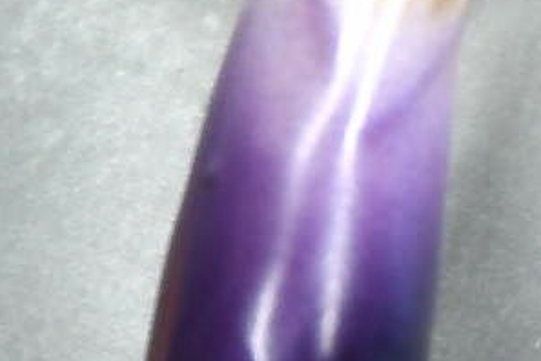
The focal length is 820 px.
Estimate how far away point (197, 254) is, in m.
0.097
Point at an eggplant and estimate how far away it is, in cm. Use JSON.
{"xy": [286, 352], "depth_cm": 9.0}
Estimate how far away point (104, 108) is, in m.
0.347
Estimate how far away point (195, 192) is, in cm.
10.1
